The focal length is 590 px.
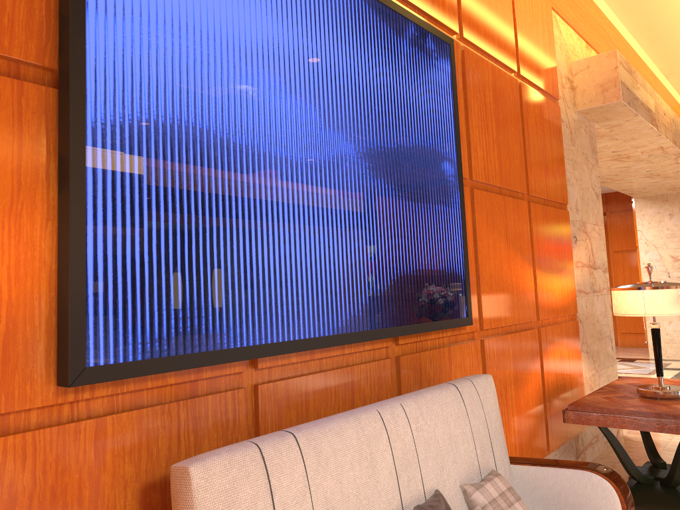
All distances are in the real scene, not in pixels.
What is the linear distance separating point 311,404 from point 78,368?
34.6 inches

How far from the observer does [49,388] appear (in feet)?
4.43

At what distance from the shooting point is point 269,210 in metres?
1.88

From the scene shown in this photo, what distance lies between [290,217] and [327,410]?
0.70 metres

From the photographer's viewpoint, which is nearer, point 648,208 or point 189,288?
point 189,288

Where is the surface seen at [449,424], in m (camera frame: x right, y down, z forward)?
(0.40, 0.71, 2.16)

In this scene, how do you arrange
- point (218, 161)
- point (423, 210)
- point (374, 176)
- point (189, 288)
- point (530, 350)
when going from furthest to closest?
point (530, 350) > point (423, 210) > point (374, 176) > point (218, 161) > point (189, 288)

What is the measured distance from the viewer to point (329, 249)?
2.09 m

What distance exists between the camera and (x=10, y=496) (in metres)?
1.26

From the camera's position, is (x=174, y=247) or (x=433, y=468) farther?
(x=433, y=468)

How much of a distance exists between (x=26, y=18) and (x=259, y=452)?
120 centimetres

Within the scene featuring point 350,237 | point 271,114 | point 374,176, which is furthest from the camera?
point 374,176

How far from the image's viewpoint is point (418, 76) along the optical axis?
8.88 ft

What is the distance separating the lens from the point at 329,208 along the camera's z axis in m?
2.11

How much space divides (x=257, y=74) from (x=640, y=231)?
9.91 metres

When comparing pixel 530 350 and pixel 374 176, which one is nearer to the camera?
pixel 374 176

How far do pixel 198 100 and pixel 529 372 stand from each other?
104 inches

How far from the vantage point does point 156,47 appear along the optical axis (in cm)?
161

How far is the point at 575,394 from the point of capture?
4.07 m

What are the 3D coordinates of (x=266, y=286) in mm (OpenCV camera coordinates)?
(-229, 172, 1838)

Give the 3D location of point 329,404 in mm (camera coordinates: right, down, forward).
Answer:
(-39, 615, 2087)

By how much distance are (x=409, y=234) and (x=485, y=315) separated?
0.88 metres

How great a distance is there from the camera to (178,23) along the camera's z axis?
1.67m
